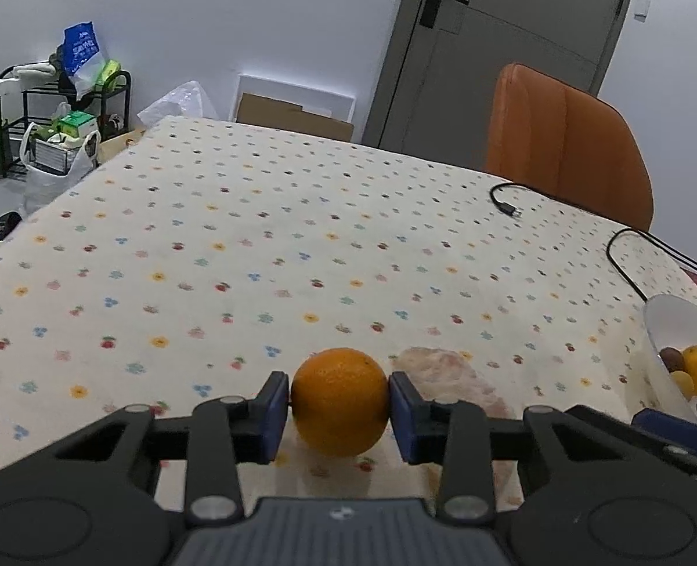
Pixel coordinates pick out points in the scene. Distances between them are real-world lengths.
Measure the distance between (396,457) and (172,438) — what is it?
115 millimetres

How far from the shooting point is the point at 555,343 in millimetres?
276

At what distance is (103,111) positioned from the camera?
1402mm

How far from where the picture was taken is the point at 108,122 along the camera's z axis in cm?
149.5

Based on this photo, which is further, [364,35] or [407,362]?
[364,35]

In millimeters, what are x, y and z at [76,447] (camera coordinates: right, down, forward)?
(-57, 35, 74)

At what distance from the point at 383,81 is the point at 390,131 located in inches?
8.38

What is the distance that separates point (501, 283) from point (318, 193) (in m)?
0.169

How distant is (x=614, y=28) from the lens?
4.306 feet

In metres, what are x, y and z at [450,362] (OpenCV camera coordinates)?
(0.051, 0.040, 0.211)

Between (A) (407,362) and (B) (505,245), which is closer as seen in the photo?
(A) (407,362)

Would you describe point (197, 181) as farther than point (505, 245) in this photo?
No

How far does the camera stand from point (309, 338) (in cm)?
22.6

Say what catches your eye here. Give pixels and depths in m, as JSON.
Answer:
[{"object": "orange", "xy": [341, 401], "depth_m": 0.134}, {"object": "plate", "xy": [662, 316], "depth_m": 0.288}]

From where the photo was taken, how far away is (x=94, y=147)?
1.343m

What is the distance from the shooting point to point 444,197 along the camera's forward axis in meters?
0.431

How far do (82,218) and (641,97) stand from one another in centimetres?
172.1

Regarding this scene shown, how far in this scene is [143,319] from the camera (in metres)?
0.204
